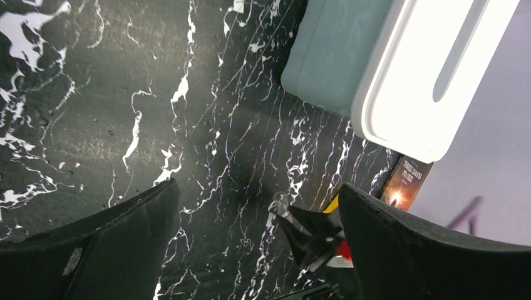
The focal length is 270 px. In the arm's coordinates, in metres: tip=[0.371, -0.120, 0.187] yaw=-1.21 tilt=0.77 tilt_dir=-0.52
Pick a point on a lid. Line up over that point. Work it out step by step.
Lid: at (439, 39)
Spot straight below the gripper: (158, 115)
Error right in the image ≈ 0.210 m
Error up in the image ≈ 0.072 m
Image right, in the arm's axes = (cos(yaw), sin(yaw)) = (cos(-1.21), sin(-1.21)) = (0.353, -0.936)
Image up, in the arm's axes = (-sin(yaw), cos(yaw)) = (0.936, 0.353)
Move = error right * image right + error up * image up = 0.210 * (0.353, -0.936) + 0.072 * (0.936, 0.353) = (0.142, -0.171) m
Goal = tip + move = (0.371, -0.120) + (0.142, -0.171) = (0.513, -0.291) m
Distance to move = sqrt(0.142^2 + (-0.171)^2) = 0.222 m
Lined up to begin with (within 0.02 m)? 0.222 >= 0.02, so no
